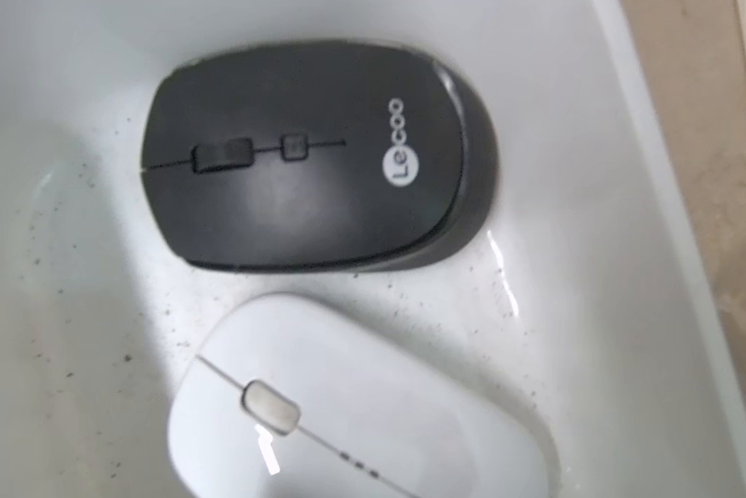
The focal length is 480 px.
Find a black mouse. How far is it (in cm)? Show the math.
Position in the image: (323, 160)
Endpoints: (142, 159), (496, 152)
Size in pixels = √((496 − 142)² + (159 − 152)²) = 354 px
Physical size ≈ 9.9 cm
Depth = focal length × physical size / size in pixels = 480 × 9.9 / 354 = 13.4 cm
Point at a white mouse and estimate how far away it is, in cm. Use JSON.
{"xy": [384, 477], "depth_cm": 12.7}
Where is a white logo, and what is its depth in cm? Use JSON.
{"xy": [398, 163], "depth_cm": 12.6}
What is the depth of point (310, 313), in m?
0.138
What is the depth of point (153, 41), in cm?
12.3
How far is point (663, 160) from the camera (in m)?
0.101
